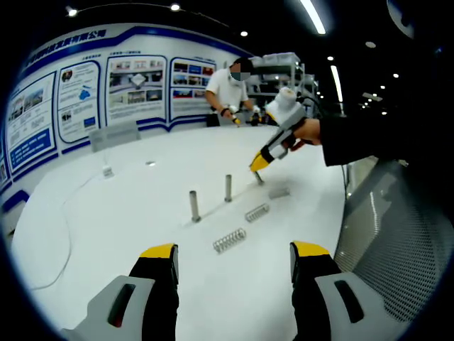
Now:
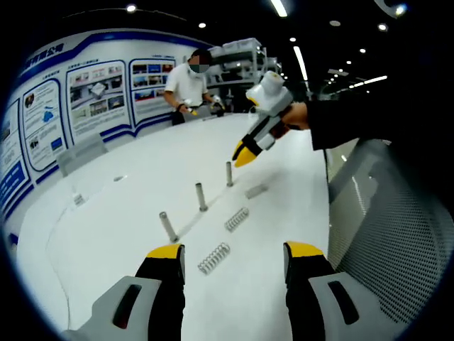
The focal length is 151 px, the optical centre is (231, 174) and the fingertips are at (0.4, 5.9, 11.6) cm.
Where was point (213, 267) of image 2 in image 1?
[228, 248]
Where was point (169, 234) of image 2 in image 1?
[193, 213]
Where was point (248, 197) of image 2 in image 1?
[271, 197]
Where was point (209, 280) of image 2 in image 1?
[221, 258]
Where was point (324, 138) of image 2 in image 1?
[335, 155]
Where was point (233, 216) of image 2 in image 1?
[254, 209]
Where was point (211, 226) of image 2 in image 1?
[232, 214]
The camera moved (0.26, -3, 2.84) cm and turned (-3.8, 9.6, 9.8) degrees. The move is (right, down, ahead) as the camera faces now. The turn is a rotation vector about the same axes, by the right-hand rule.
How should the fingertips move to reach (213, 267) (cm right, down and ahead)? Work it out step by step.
Match in image 1: (228, 248)
Lens distortion: too large to triangulate
Depth by eye ≈ 17.5 cm
Right of the camera ≈ -2.4 cm
Down from the camera ≈ 12.6 cm
From the fingertips = (right, down, depth) - fingertips = (-2.4, 12.6, 17.5) - (0.4, 5.9, 11.6) = (-2.8, 6.7, 5.9) cm
Between the fingers? no
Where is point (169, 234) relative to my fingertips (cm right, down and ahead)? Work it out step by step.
Match in image 1: (193, 213)
Lens distortion: too large to triangulate
Depth by eye ≈ 20.3 cm
Right of the camera ≈ -9.4 cm
Down from the camera ≈ 9.1 cm
From the fingertips = (right, down, depth) - fingertips = (-9.4, 9.1, 20.3) - (0.4, 5.9, 11.6) = (-9.8, 3.2, 8.7) cm
Between the fingers? no
